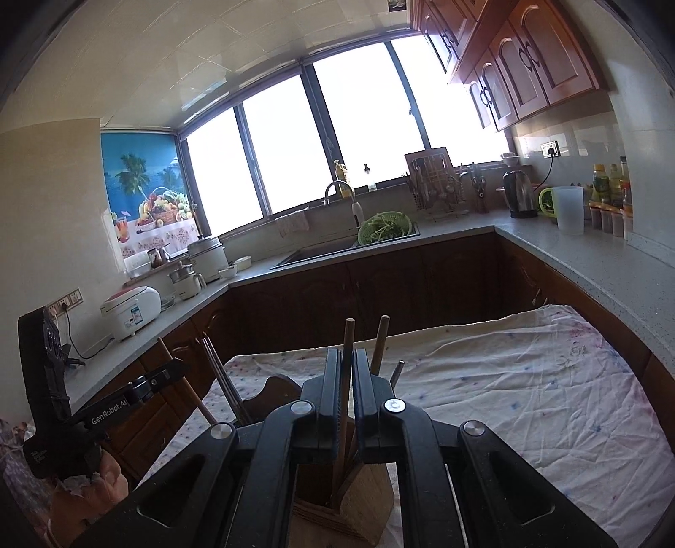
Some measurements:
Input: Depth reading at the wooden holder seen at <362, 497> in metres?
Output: Around 0.14m.
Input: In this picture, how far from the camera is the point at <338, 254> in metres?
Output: Around 1.24m.
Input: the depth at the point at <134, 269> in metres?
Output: Roughly 1.29m.
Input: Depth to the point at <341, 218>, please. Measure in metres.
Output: Somewhere near 1.68m.
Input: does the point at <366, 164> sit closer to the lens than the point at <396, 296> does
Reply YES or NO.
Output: NO
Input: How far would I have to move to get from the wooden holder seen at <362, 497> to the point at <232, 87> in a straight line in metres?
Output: Best guess: 2.51m.
